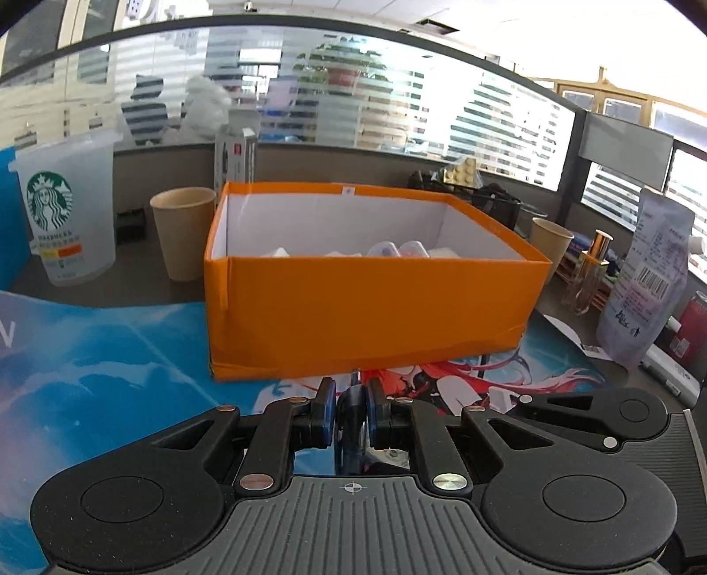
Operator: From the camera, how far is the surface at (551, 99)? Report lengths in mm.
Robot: 496 mm
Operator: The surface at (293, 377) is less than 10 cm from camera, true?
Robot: no
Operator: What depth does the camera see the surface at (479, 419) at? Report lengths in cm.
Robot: 8.4 cm
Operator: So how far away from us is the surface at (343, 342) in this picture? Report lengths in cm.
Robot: 23.5 cm
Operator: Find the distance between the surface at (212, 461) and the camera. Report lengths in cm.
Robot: 6.7 cm
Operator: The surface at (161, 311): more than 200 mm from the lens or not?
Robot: yes
